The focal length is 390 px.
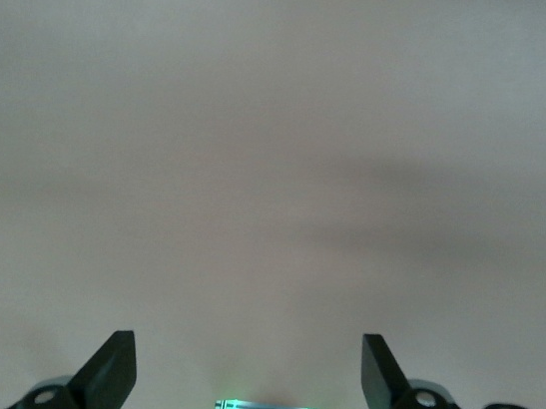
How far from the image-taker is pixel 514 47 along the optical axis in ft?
1.625

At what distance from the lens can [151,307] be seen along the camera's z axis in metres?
0.628

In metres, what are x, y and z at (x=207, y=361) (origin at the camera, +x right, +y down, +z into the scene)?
(-0.113, 0.270, 0.666)

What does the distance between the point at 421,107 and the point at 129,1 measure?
0.403m

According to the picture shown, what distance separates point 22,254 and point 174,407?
0.372m

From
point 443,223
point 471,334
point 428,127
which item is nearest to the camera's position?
point 428,127

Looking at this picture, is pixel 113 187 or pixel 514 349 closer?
pixel 113 187

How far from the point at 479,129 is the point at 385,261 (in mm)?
235

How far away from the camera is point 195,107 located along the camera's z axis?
521 millimetres

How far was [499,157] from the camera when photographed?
54.4 centimetres

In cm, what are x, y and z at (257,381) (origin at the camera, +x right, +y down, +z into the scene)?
(-2.8, 31.2, 68.0)

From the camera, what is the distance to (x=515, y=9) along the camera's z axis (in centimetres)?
48.0

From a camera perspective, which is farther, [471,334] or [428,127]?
[471,334]

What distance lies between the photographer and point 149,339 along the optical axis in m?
0.650

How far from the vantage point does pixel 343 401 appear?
2.285ft

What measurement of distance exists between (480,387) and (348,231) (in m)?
0.400

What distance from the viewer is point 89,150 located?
54.1 cm

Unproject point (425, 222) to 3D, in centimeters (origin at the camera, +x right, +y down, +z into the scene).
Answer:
(23.0, 2.8, 57.8)

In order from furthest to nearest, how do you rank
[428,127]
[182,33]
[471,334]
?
[471,334]
[428,127]
[182,33]

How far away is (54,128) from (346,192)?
0.419m

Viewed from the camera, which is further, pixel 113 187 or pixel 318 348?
pixel 318 348

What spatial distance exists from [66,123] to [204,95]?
19.5 centimetres

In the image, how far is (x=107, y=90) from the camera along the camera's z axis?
0.514 meters
